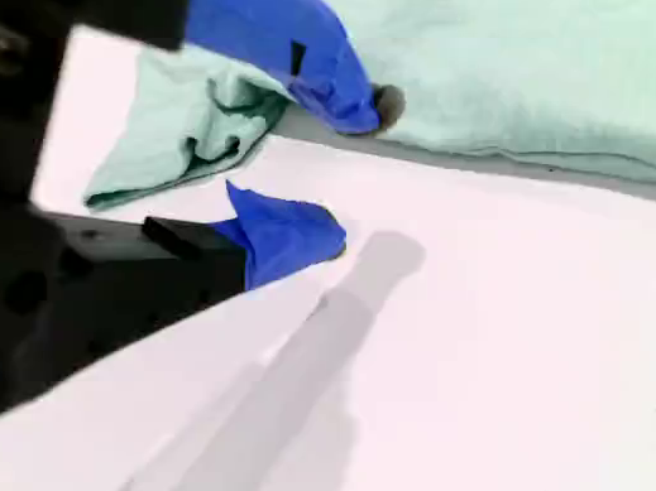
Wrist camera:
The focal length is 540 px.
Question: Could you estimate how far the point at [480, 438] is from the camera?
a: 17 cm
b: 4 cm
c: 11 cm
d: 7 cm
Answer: c

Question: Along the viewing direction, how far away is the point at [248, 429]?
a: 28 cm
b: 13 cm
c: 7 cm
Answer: b

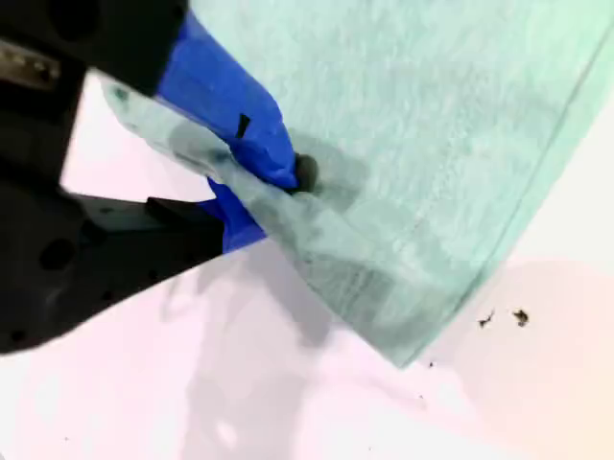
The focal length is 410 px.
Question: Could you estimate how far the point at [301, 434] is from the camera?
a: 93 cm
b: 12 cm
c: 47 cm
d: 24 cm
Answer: b

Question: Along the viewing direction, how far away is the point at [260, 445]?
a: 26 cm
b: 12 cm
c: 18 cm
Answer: b

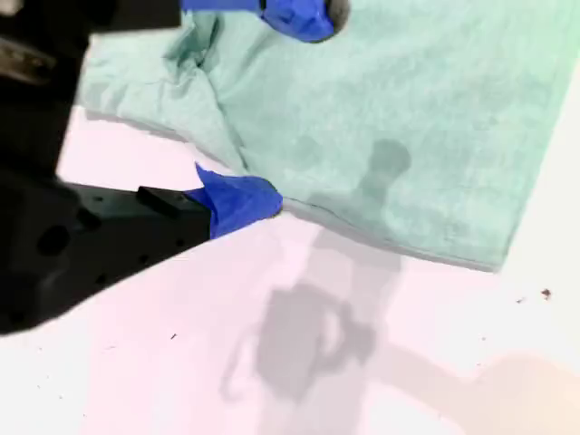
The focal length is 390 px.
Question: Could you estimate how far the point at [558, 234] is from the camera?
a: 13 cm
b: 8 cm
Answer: a

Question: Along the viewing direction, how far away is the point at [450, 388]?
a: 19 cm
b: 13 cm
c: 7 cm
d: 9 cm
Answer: b

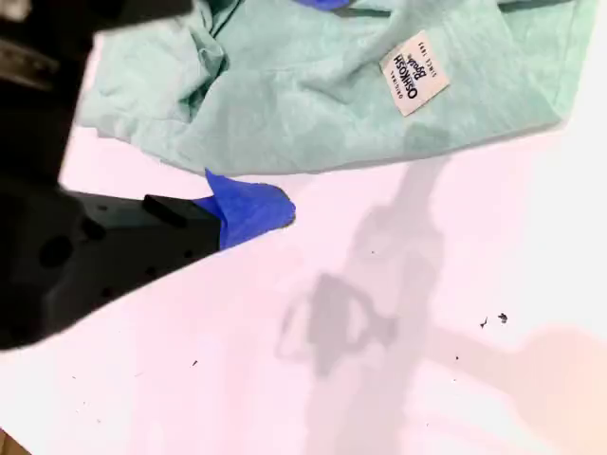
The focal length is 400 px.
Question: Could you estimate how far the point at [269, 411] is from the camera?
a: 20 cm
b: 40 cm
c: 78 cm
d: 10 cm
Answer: a

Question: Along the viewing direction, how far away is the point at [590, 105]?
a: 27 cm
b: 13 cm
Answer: b

